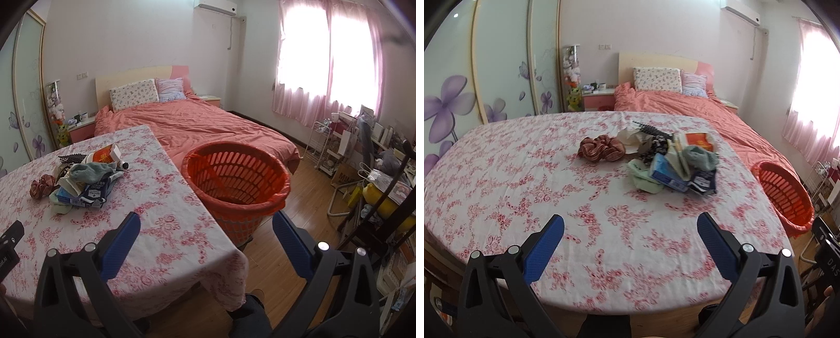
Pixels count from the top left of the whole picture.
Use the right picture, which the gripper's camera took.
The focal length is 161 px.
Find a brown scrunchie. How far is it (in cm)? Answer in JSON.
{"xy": [601, 151], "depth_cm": 31.8}
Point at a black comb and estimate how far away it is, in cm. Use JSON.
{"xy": [652, 130], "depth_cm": 37.0}
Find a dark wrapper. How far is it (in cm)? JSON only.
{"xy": [703, 181], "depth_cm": 26.6}
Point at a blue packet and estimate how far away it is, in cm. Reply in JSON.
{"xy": [667, 175], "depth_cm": 25.9}
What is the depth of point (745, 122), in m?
2.604
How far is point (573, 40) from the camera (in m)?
1.632
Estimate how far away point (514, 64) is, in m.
0.894
